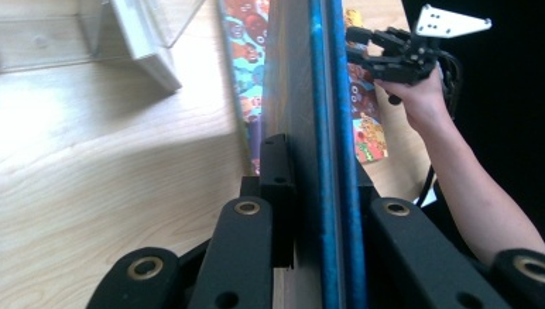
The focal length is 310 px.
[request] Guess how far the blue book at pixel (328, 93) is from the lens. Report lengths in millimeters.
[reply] Close to 73 millimeters.
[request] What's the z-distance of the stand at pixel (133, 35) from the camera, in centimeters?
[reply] Maybe 21.8 centimeters.
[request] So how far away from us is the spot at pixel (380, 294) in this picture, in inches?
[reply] Roughly 2.7 inches.
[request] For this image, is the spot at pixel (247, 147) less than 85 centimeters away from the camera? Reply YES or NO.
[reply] YES
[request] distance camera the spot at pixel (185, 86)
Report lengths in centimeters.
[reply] 36.1 centimeters from the camera.
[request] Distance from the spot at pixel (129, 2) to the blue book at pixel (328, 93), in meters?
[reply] My estimate is 0.208 meters.
